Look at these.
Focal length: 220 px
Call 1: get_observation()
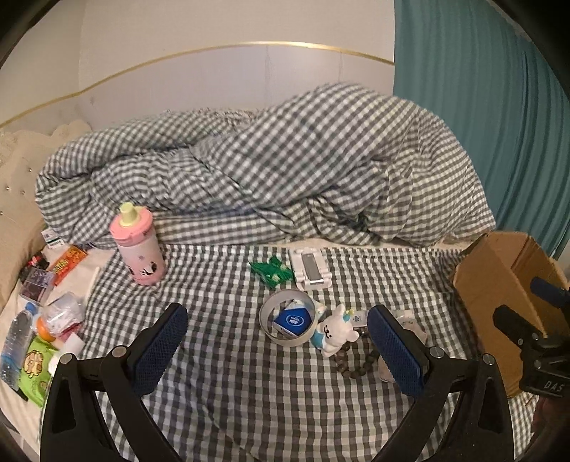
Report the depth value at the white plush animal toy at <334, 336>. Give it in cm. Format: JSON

{"result_cm": 25.8}

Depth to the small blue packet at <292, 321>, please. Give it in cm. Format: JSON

{"result_cm": 30.2}

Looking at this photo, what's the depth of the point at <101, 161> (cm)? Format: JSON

{"result_cm": 35.9}

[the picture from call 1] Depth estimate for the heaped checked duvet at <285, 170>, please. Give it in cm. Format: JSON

{"result_cm": 38.2}

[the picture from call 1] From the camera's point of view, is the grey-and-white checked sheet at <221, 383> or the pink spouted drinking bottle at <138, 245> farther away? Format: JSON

{"result": "pink spouted drinking bottle"}

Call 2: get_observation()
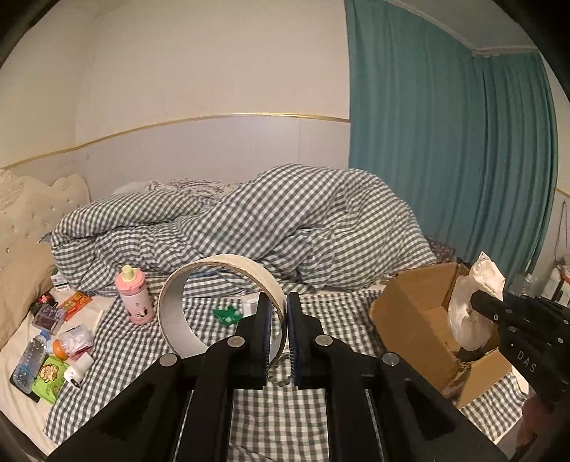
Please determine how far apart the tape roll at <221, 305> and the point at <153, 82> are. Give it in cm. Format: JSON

{"result_cm": 146.0}

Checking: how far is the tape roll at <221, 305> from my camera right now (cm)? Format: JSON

{"result_cm": 56.4}

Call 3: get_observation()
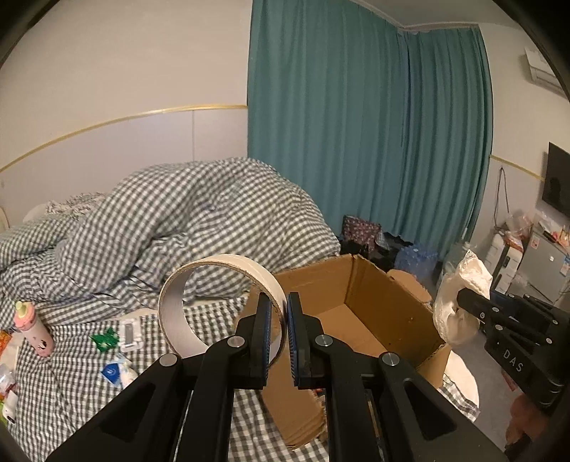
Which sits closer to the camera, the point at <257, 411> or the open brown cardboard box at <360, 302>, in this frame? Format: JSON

{"result": "point at <257, 411>"}

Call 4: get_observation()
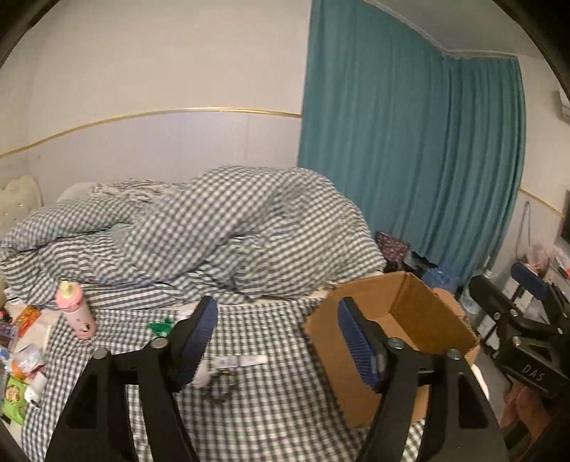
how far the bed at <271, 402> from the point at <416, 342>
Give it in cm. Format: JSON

{"result_cm": 38.3}

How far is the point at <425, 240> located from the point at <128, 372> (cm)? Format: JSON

{"result_cm": 261.8}

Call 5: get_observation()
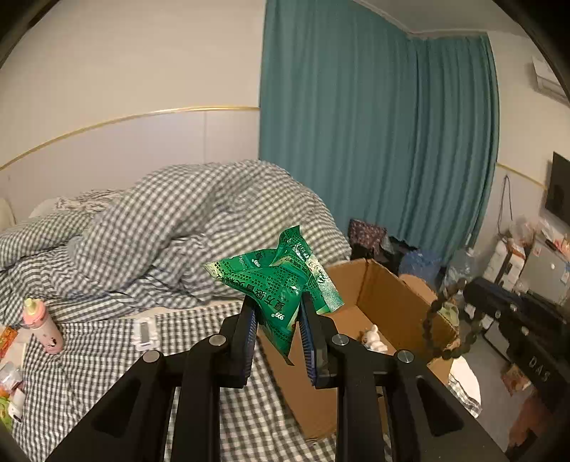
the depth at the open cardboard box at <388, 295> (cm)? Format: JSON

{"result_cm": 42.3}

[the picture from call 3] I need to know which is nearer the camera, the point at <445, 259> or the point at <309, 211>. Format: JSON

{"result": "point at <309, 211>"}

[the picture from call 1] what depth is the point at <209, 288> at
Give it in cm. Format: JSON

{"result_cm": 36.8}

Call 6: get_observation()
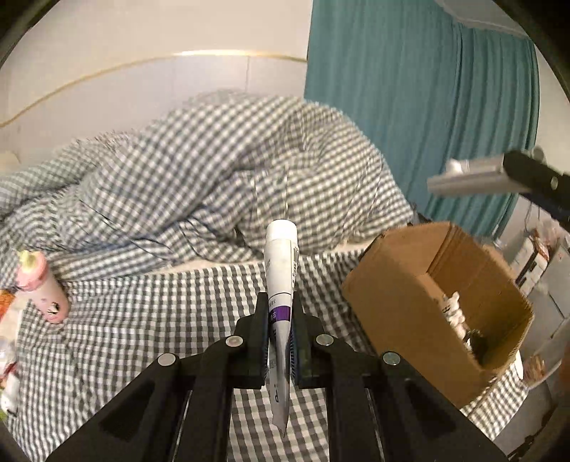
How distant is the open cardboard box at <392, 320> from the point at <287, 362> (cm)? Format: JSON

{"result_cm": 22.3}

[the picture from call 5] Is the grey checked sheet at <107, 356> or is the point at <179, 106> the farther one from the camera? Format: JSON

{"result": "point at <179, 106>"}

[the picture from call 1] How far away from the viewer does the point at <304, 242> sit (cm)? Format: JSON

{"result_cm": 47.8}

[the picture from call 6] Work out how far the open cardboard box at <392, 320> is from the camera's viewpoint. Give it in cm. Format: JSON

{"result_cm": 24.8}

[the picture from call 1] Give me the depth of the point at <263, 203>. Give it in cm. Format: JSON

{"result_cm": 41.1}

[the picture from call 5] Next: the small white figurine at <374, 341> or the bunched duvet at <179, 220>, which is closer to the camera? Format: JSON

{"result": "small white figurine"}

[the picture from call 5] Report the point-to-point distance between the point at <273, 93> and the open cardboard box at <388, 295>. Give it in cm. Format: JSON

{"result_cm": 133.9}

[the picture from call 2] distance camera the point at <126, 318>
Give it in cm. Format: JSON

{"result_cm": 48.8}

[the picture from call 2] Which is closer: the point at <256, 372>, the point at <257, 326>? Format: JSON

{"result": "point at <256, 372>"}

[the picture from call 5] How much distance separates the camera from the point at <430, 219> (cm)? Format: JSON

{"result_cm": 178.6}

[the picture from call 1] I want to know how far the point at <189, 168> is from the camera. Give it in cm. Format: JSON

{"result_cm": 38.7}

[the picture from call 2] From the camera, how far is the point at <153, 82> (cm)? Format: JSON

{"result_cm": 98.0}

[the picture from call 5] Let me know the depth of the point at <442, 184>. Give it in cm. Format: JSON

{"result_cm": 157.6}

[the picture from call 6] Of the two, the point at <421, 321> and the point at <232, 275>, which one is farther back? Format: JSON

{"result": "point at <232, 275>"}

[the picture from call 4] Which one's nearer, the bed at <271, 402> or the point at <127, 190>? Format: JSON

{"result": "bed at <271, 402>"}

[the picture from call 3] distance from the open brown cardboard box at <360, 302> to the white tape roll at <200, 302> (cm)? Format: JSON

{"result_cm": 39.3}

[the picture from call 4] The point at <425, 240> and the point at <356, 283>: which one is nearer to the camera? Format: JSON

{"result": "point at <356, 283>"}

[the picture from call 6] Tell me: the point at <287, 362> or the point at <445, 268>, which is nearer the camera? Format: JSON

{"result": "point at <287, 362>"}

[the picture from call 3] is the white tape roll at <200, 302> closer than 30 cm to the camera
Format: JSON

{"result": false}

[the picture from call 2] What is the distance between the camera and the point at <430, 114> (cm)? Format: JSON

{"result_cm": 120.7}

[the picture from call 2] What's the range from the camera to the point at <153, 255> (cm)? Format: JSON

{"result_cm": 53.8}

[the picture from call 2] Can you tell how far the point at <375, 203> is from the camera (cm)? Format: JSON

{"result_cm": 61.5}

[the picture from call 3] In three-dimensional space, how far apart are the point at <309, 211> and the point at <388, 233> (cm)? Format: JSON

{"result_cm": 191.0}

